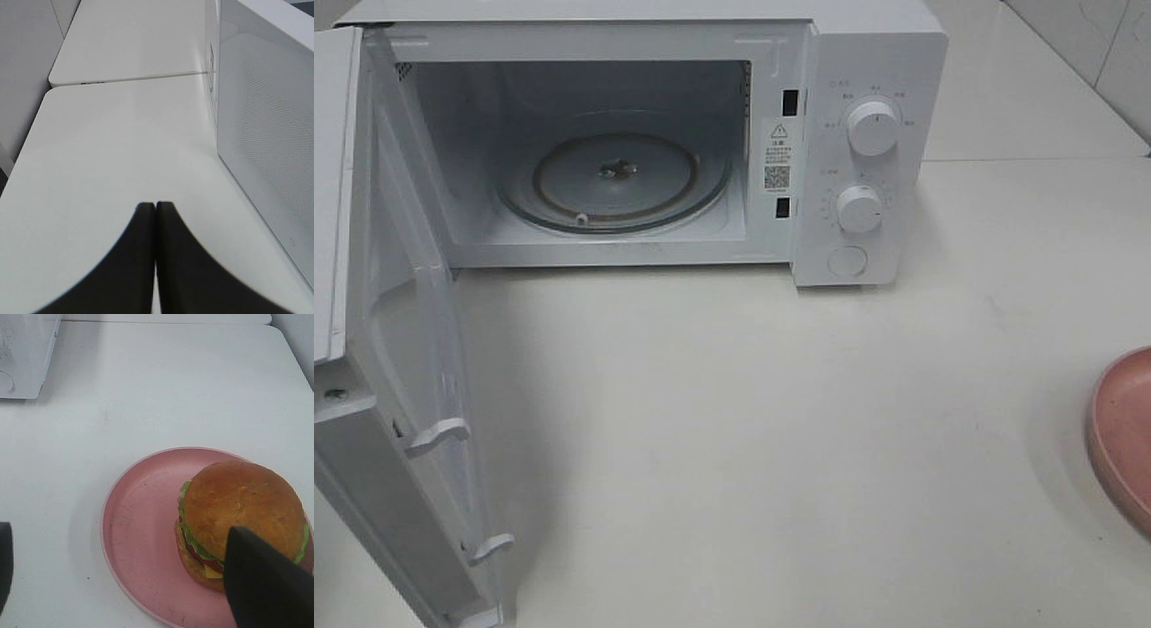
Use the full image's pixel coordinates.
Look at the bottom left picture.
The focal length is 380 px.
How far must I push the gripper forward so the fingertips line up with the round pink plate near (145, 534)? Use a full sentence.
Answer:
The approach depth from the fingertips to the round pink plate near (145, 534) is about 23.1 cm.
Side offset from my fingertips to the burger near (241, 515)? Use a full sentence.
Answer:
Laterally, the burger near (241, 515) lies away from the gripper tips by 9.2 cm to the right.
To center the gripper on the round pink plate near (145, 534), go left or right? Use a full sentence.
Answer:
With respect to the fingers, the round pink plate near (145, 534) is located on the right.
Tell me whether the jaws would still fall short of the burger near (241, 515) once pushed 7.6 cm along their axis. (Y/N)
Answer:
Y
